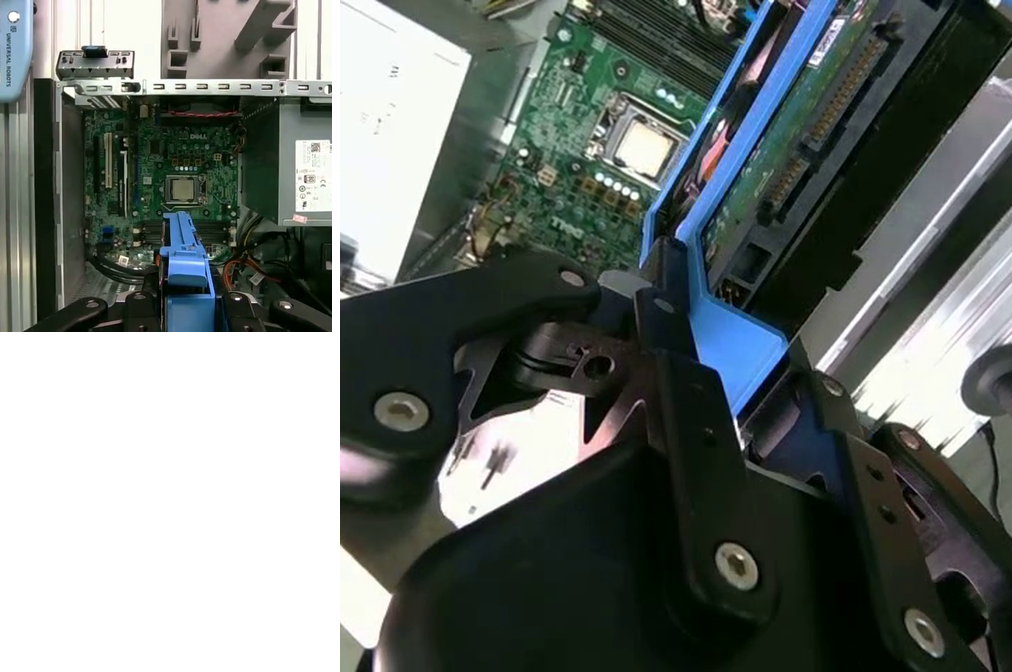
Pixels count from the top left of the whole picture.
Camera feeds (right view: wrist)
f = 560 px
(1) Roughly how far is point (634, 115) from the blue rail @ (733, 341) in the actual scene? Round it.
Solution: 30 cm
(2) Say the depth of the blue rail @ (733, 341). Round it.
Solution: 13 cm
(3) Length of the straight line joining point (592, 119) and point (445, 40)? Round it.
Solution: 16 cm
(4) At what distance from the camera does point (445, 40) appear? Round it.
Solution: 24 cm
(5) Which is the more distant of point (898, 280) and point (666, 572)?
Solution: Point (898, 280)
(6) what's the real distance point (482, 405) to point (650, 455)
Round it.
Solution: 4 cm
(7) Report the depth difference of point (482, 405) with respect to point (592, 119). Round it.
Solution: -30 cm
